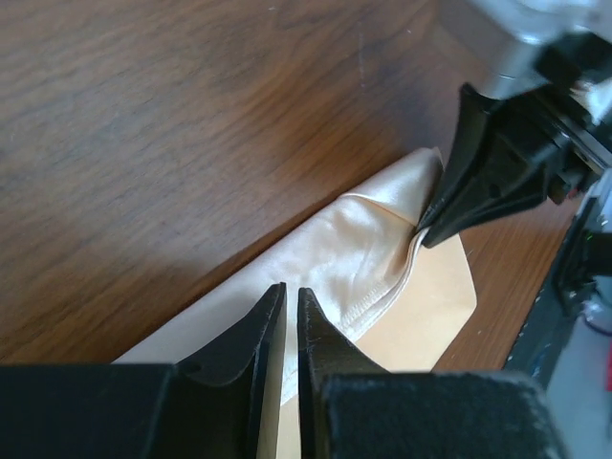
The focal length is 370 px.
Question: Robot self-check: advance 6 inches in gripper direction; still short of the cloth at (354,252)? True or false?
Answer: False

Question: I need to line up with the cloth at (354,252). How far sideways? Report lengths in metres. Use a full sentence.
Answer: The TCP must translate sideways to align with the cloth at (354,252), by 0.034 metres to the right.

